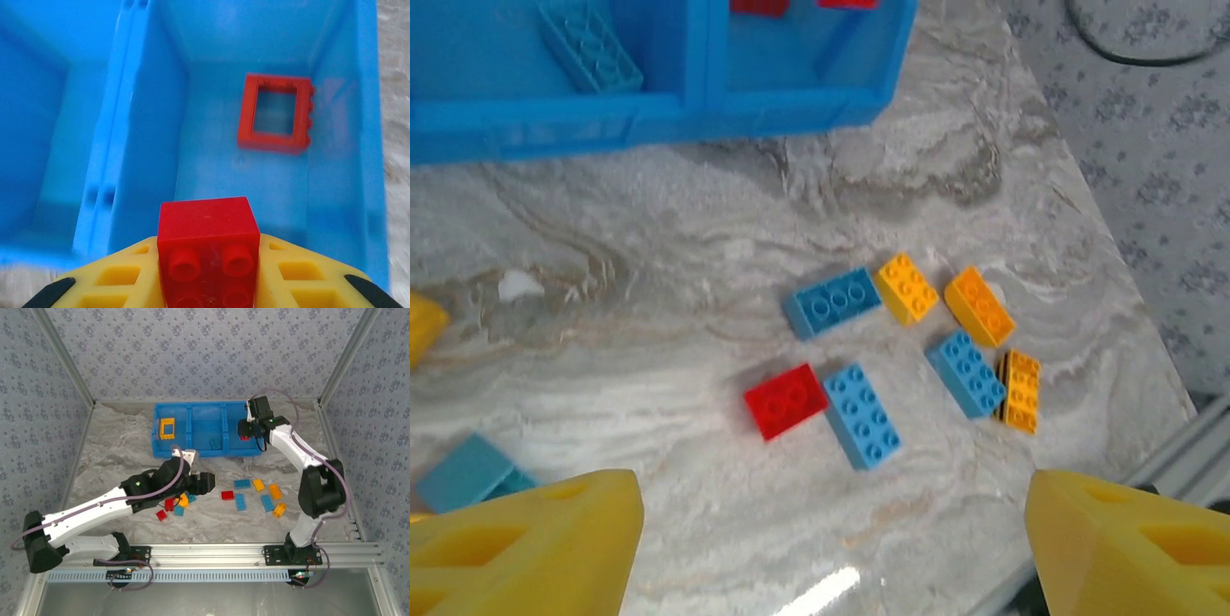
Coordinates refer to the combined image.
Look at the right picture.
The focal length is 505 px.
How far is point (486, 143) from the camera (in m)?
0.251
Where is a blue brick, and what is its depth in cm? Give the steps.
Pixel: (589, 46)
Edge pixels: (562, 64), (615, 33)
Size in pixels = √((615 − 562)² + (64 − 33)²) = 61 px
Real size ≈ 3.9 cm
Depth = focal length × real size / size in pixels = 505 × 3.9 / 61 = 32.3 cm
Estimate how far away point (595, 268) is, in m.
0.296
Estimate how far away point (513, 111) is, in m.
0.246
